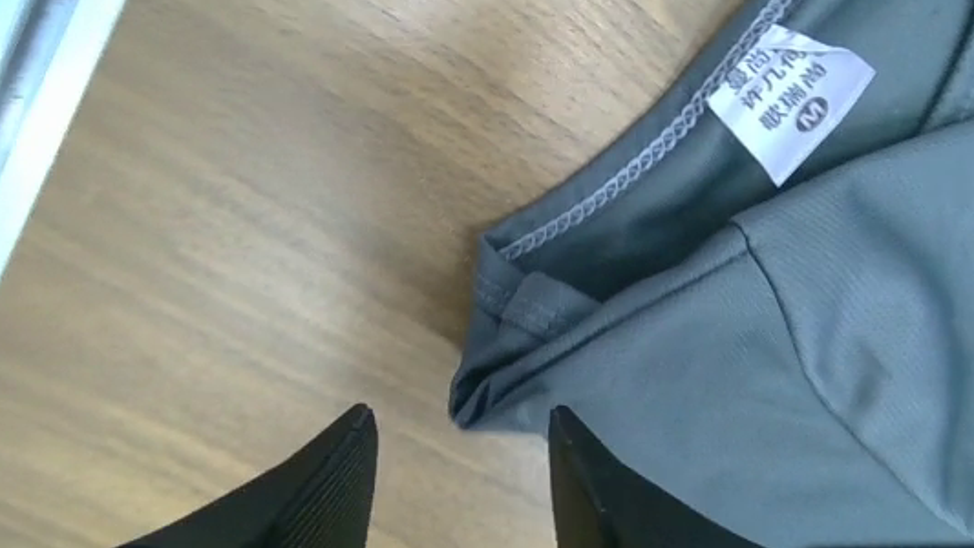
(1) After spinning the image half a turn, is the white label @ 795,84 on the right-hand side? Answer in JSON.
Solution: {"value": "no"}
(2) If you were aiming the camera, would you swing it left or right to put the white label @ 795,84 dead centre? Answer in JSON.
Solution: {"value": "right"}
